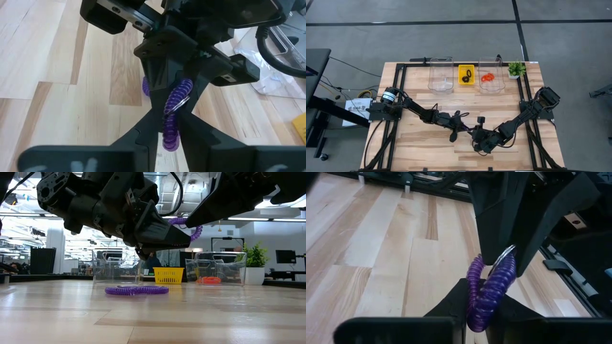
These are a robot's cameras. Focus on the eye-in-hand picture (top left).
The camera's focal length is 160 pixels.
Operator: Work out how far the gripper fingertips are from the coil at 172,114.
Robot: 0.003 meters
